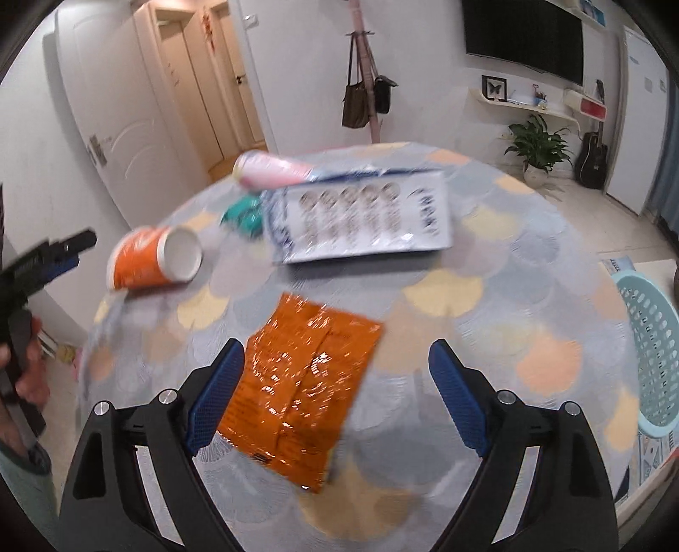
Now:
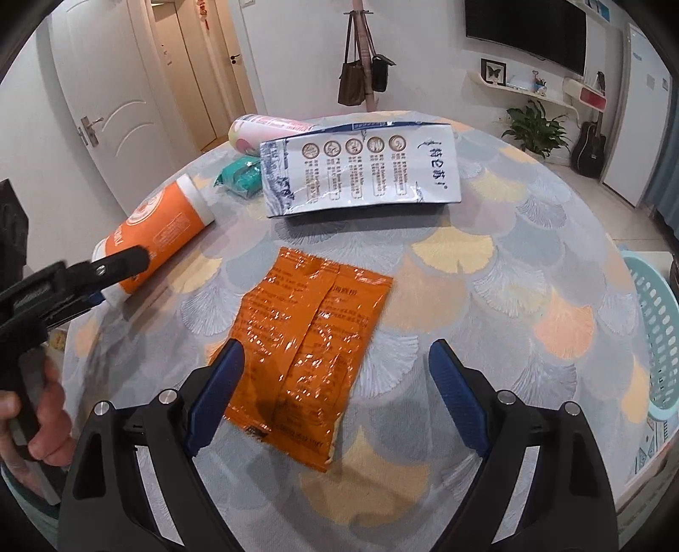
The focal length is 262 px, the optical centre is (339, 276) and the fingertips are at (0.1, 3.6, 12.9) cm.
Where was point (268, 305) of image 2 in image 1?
[271, 347]
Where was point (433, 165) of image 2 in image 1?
[424, 213]
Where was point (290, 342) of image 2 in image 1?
[290, 382]
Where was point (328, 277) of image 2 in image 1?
[325, 323]
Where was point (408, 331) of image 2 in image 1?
[397, 373]
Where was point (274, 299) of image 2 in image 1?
[276, 342]
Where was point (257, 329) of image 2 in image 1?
[261, 369]
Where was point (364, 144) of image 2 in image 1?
[359, 193]
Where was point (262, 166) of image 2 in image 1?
[264, 215]
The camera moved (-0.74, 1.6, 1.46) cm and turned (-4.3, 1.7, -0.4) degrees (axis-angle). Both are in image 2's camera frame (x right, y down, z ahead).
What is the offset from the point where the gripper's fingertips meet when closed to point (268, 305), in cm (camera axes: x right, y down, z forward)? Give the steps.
Match in image 1: (271, 347)
Lens distortion: too large to triangulate
Depth ≈ 14.3 cm
Right of the camera = (x − centre x) × depth ÷ focal length = (268 − 339) × 14.3 ÷ 262 = -3.9 cm
Down from the camera = (y − centre y) × depth ÷ focal length = (305 − 276) × 14.3 ÷ 262 = 1.6 cm
From the fingertips = (right, down, depth) − fingertips = (-3.9, 1.6, 14.3) − (0.1, 3.6, 12.9) = (-4.0, -2.0, 1.4) cm
Between the fingers? no
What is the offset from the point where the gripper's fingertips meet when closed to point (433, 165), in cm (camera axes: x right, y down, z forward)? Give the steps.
Match in image 1: (424, 213)
Lens distortion: too large to triangulate
Depth ≈ 15.0 cm
Right of the camera ≈ 6.1 cm
Down from the camera ≈ -7.1 cm
From the fingertips = (right, down, depth) − fingertips = (6.1, -7.1, 15.0) − (0.1, 3.6, 12.9) = (6.0, -10.7, 2.1) cm
Between the fingers? no
